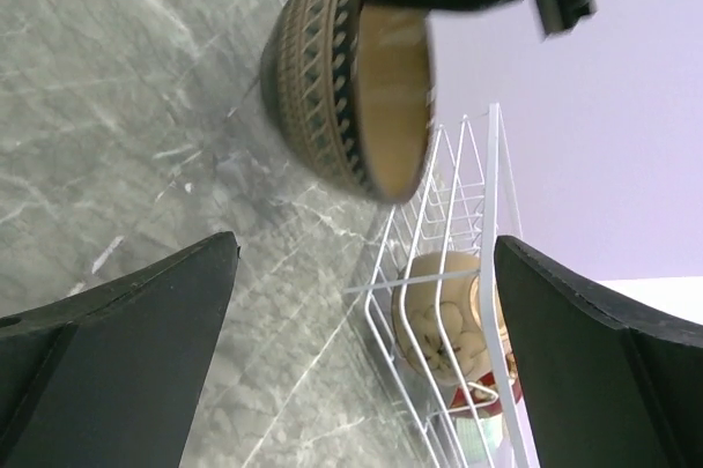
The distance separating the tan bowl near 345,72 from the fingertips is 6.0 cm.
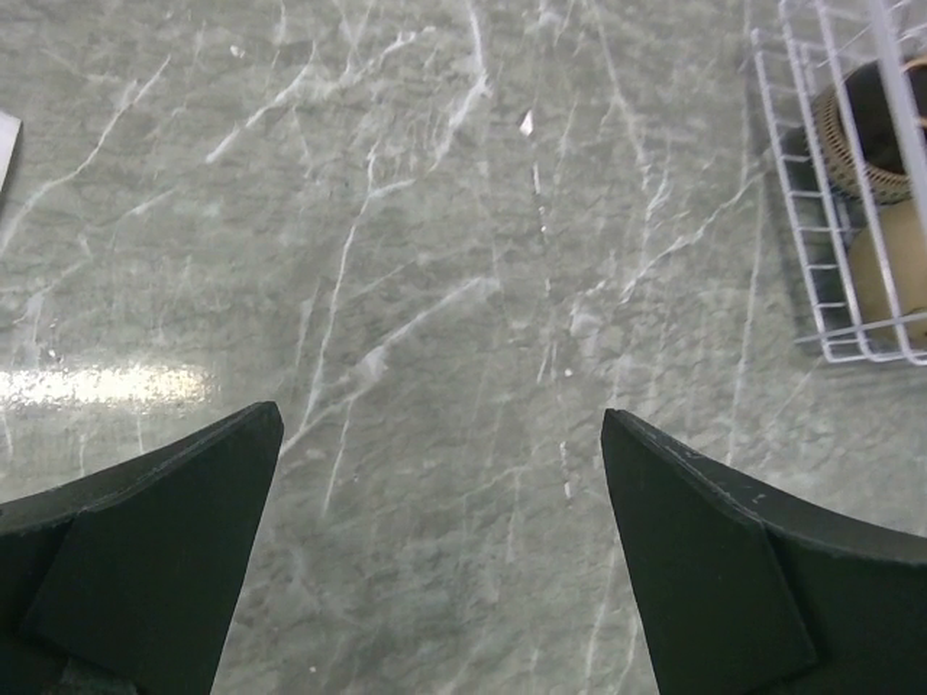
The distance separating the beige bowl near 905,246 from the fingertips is 39.1 cm.
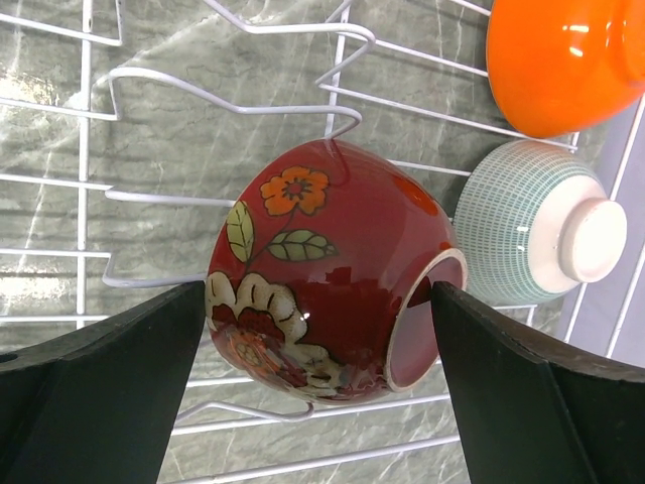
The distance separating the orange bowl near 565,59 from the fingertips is 18.0 cm.
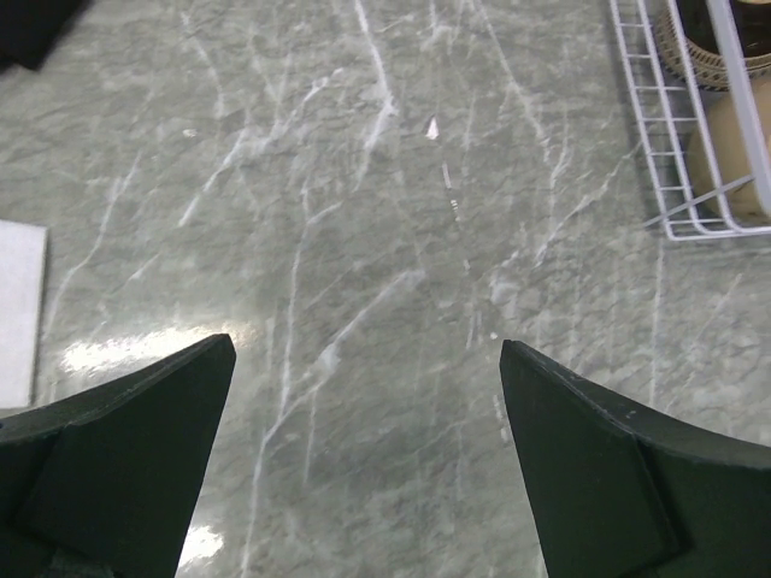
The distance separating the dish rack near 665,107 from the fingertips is 34.6 cm.
